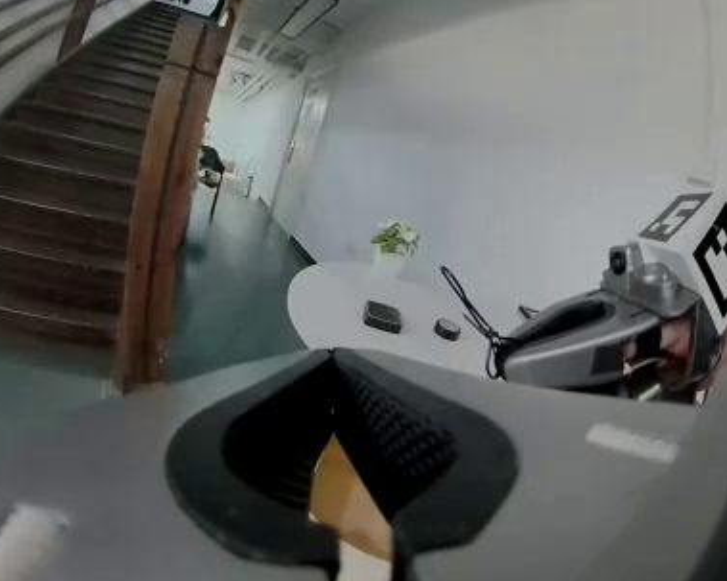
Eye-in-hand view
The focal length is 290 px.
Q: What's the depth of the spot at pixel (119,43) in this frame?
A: The photo places the spot at pixel (119,43) at a depth of 1.54 m.
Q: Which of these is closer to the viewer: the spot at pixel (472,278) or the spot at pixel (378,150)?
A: For the spot at pixel (472,278) versus the spot at pixel (378,150), closer to the camera is the spot at pixel (472,278).
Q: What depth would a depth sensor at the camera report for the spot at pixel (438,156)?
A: In this image, the depth of the spot at pixel (438,156) is roughly 1.48 m.
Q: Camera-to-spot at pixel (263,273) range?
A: The distance between the camera and the spot at pixel (263,273) comes out to 2.25 m.
